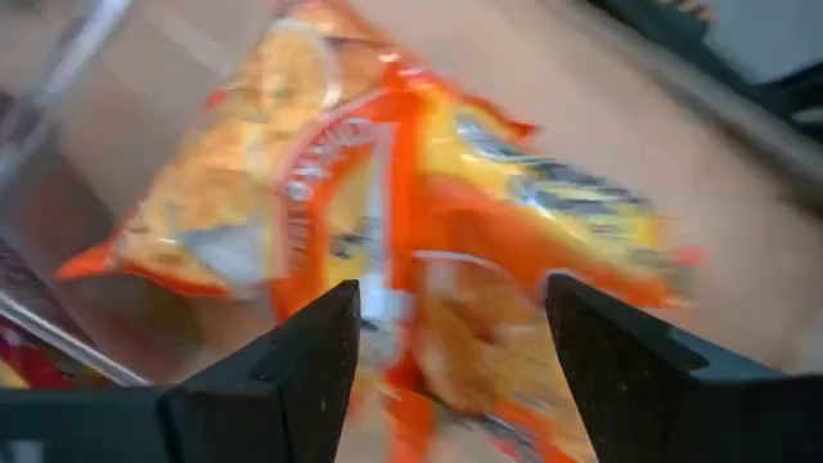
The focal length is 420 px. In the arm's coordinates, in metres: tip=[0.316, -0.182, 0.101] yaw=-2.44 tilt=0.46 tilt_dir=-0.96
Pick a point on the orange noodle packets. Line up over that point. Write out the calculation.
Orange noodle packets: at (400, 219)
Where the gripper would land: (423, 284)
Error right in the picture ≈ -0.014 m
Error up in the picture ≈ 0.026 m
Picture right, in the arm's axes = (cos(yaw), sin(yaw)) = (cos(-2.44), sin(-2.44)) = (-0.764, -0.645)
Picture up, in the arm's axes = (-sin(yaw), cos(yaw)) = (0.645, -0.764)
Move = error right · picture right + error up · picture up = -0.014 · (-0.764, -0.645) + 0.026 · (0.645, -0.764) = (0.027, -0.011) m
New position = tip + move = (0.316, -0.182) + (0.027, -0.011) = (0.343, -0.193) m
Distance to move = √(0.027² + (-0.011)²) = 0.029 m
Lined up to begin with (within 0.02 m)? 0.029 ≥ 0.02, so no
